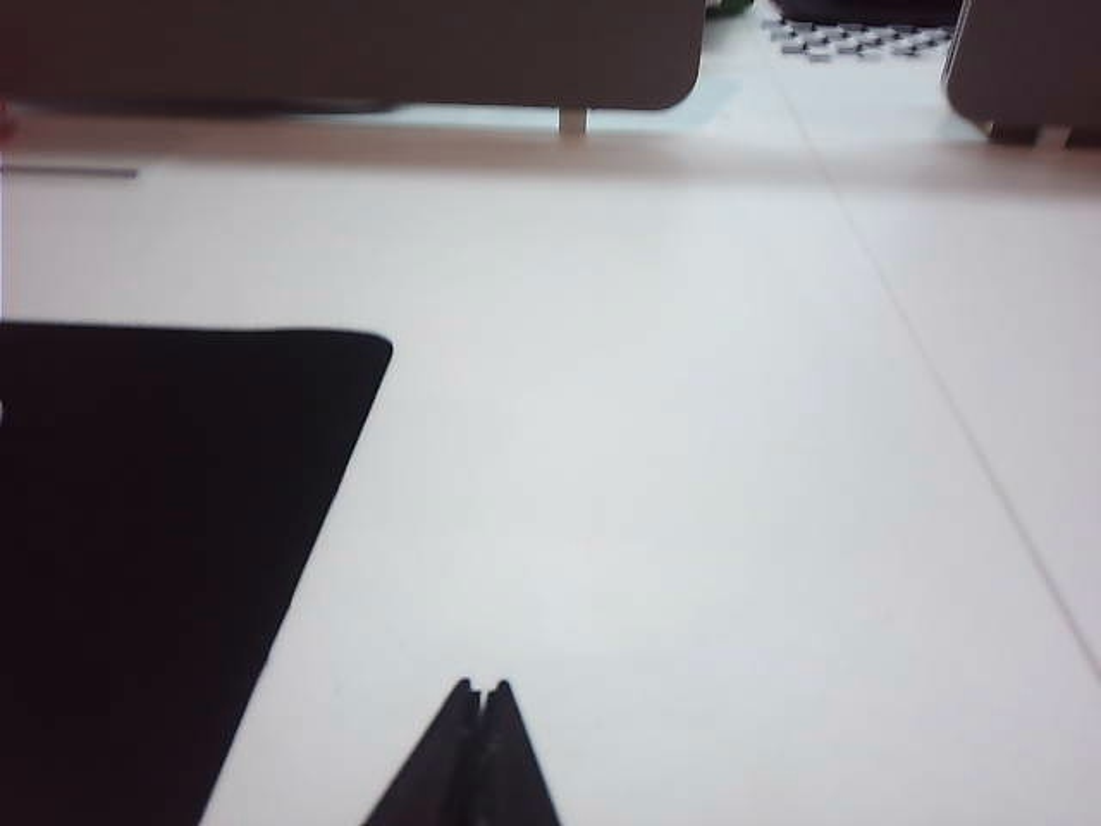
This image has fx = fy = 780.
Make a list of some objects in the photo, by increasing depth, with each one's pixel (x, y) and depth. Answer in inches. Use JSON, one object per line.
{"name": "black mat", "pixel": [166, 496], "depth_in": 12.3}
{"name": "gray desk divider panel", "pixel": [1019, 67], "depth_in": 24.4}
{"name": "gray desk divider panel", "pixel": [561, 54], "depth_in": 24.7}

